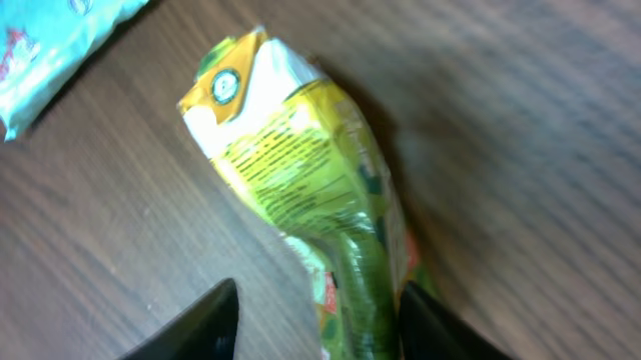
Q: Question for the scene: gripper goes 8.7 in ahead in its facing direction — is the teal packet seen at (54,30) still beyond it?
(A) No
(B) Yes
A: (A) No
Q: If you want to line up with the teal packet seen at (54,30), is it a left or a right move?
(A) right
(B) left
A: (B) left
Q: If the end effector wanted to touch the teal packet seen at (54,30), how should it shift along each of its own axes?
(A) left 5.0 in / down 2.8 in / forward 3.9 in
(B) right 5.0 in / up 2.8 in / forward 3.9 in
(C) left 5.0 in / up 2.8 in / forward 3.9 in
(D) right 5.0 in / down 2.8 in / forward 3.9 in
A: (C) left 5.0 in / up 2.8 in / forward 3.9 in
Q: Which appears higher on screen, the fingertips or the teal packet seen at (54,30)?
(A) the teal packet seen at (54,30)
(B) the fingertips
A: (A) the teal packet seen at (54,30)
